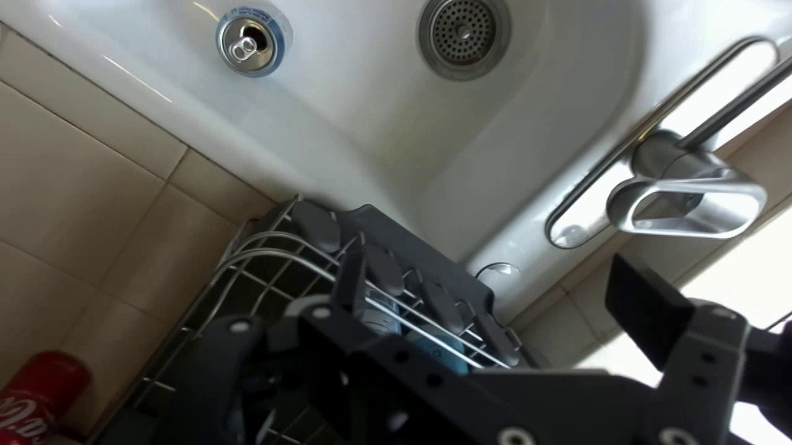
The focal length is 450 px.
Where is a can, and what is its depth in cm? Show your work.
Location: (39, 394)
Edges: (9, 381), (61, 417)
Apparent size = √((61 − 9)² + (417 − 381)²) = 63 px
Actual size ≈ 6.1 cm
Distance = focal length × actual size ÷ apparent size = 450 × 6.1 ÷ 63 = 43.6 cm
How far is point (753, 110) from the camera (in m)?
0.381
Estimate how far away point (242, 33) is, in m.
0.433
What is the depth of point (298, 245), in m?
0.358
